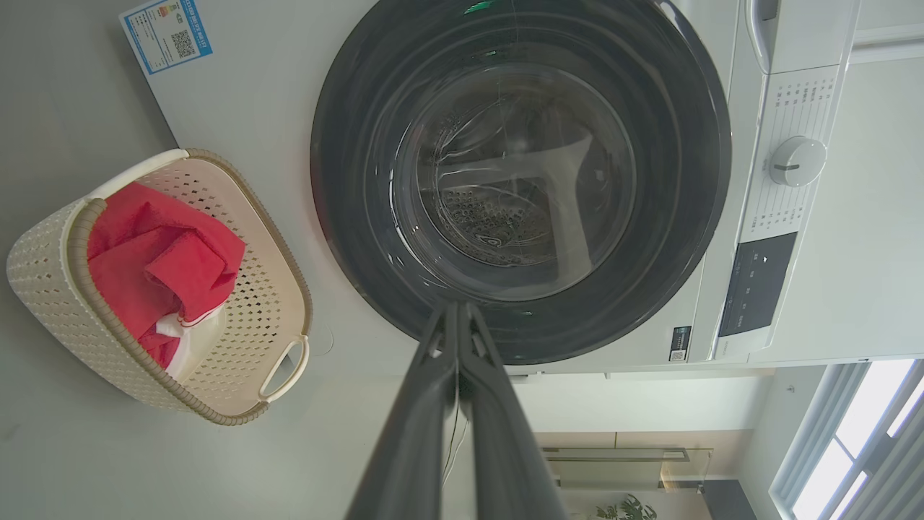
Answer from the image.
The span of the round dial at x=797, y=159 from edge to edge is 4.9 centimetres.
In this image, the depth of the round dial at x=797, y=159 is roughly 35.2 centimetres.
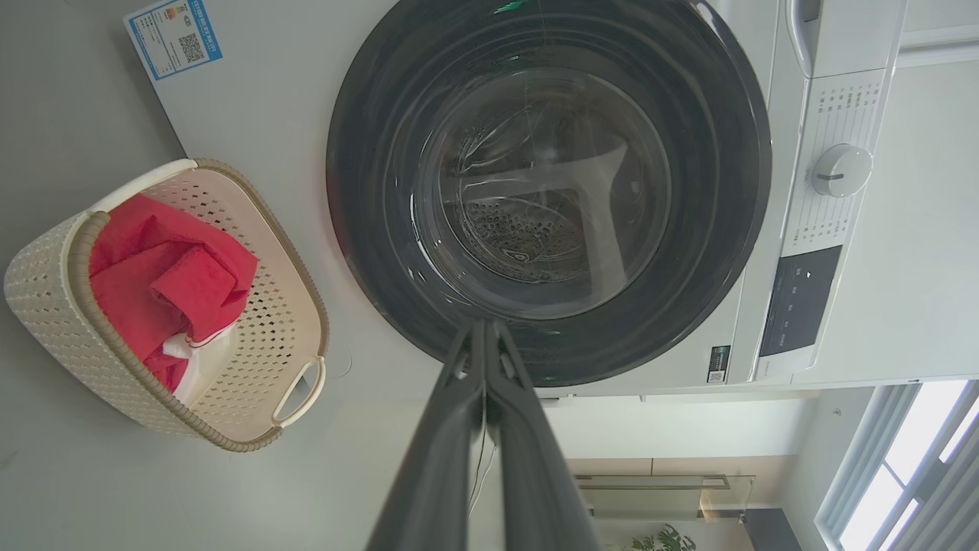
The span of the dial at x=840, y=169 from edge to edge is 4.9 centimetres.
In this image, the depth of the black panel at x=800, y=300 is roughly 42.8 centimetres.
